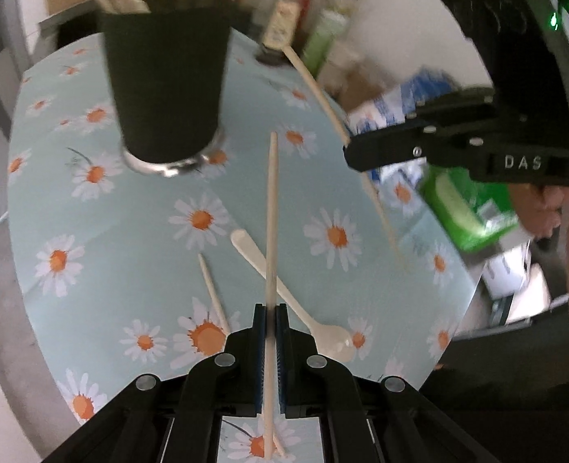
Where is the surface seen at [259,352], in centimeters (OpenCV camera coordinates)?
(-0.9, 4.3, 8.3)

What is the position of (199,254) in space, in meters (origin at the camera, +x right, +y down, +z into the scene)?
(-0.072, 0.019, 0.206)

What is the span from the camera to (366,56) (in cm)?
29.7

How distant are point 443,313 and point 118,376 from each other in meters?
0.351

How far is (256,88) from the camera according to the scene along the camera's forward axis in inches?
12.77

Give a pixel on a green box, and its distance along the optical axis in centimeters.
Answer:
(467, 205), 27.4 centimeters

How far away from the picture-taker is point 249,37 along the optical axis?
0.394 m

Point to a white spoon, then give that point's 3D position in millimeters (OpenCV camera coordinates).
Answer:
(333, 341), at (44, 96, 204)

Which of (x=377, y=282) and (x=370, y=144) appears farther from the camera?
(x=377, y=282)

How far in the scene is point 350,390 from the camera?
62mm

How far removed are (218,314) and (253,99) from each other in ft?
0.903

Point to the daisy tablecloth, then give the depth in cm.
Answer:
(116,238), 19.0 cm

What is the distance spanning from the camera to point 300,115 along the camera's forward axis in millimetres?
320

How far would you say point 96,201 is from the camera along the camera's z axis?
19.6cm

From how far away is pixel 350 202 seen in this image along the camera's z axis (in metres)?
0.278

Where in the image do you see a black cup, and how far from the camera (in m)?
[167,79], 0.141 m

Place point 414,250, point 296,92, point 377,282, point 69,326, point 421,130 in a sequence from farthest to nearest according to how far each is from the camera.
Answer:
1. point 296,92
2. point 414,250
3. point 377,282
4. point 69,326
5. point 421,130

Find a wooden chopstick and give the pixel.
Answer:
(272, 221)

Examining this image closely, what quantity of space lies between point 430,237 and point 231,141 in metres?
0.279

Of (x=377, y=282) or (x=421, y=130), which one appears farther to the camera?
(x=377, y=282)

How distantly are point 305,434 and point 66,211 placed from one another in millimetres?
309

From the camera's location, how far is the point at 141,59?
119 mm
